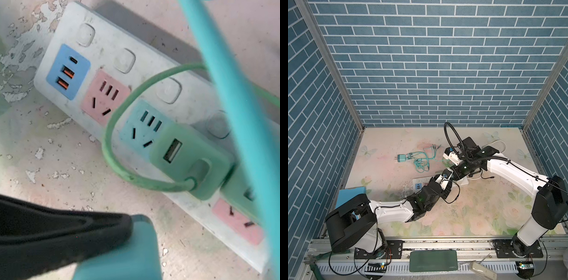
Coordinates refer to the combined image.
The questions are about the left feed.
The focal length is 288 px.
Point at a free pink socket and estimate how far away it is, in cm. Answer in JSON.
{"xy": [104, 98], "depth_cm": 22.7}
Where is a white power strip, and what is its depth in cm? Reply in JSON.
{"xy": [140, 74], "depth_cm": 21.3}
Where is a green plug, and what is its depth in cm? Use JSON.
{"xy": [188, 158], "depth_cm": 15.2}
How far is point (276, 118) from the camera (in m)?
0.20
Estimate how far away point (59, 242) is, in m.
0.08
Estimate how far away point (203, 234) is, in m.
0.22
